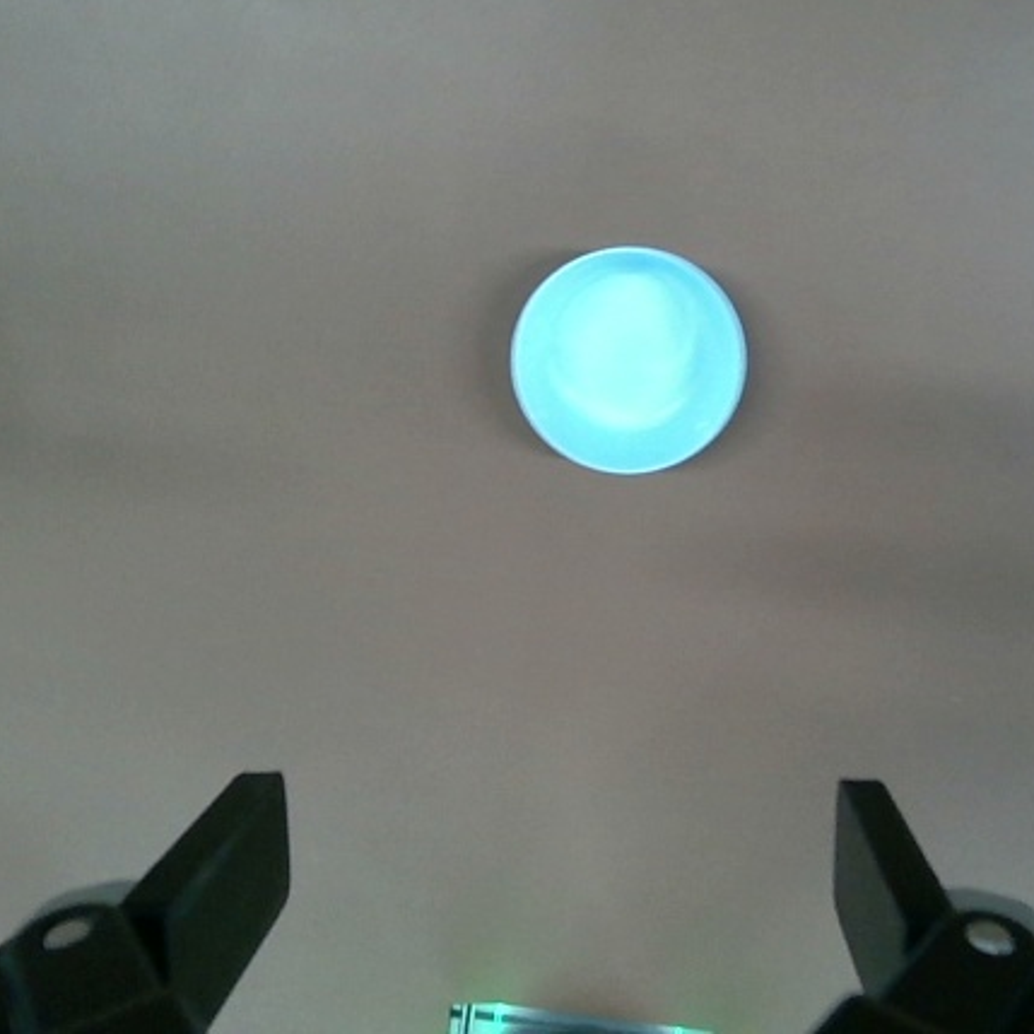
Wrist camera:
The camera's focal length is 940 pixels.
Width across the blue bowl @ 630,336, please. Tell me briefly. To fit around the blue bowl @ 630,336, the fingers should spread 12.3 centimeters.
Give me the depth of the blue bowl @ 630,336. Tell me briefly. From the lens, the blue bowl @ 630,336 is about 52.4 centimeters away.
